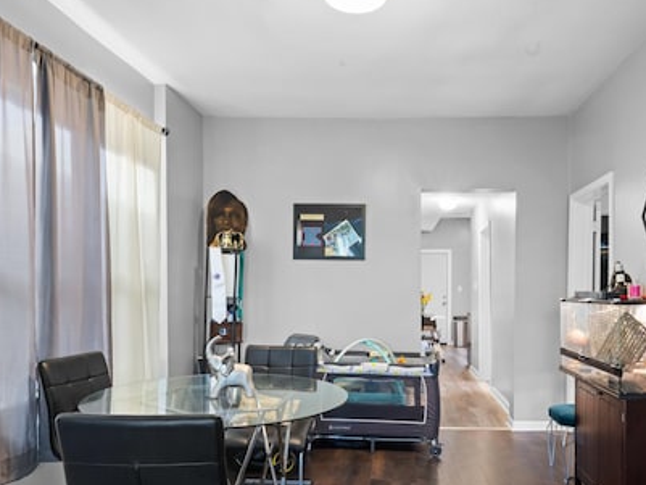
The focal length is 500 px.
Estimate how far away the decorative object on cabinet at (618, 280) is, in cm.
308.4
